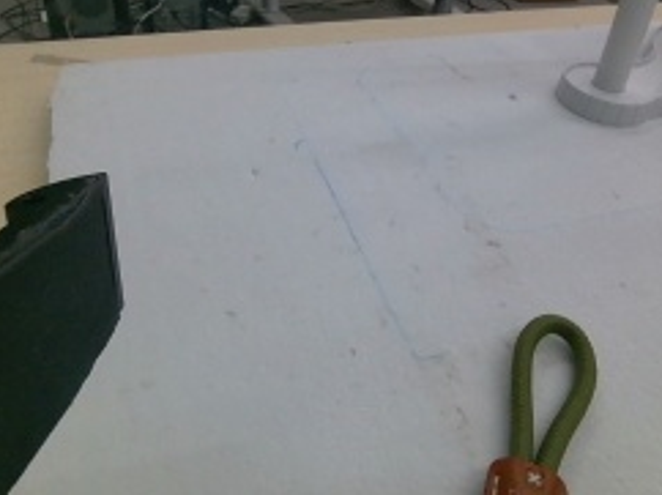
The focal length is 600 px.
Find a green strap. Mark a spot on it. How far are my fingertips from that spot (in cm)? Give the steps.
Where the fingertips would meet: pixel (392, 206), depth ≈ 11.4 cm
Green strap: pixel (548, 324), depth ≈ 22.3 cm
Forward = object depth − fingertip depth = 22.3 − 11.4 = 10.9 cm
Right of the fingertips ≈ 6.8 cm
Down from the fingertips ≈ 5.2 cm
Distance = √(forward² + right² + down²) = √(10.9² + 6.8² + 5.2²) = 13.9 cm
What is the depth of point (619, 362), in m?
0.223
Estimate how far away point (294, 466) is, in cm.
18.3
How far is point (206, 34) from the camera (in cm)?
46.3
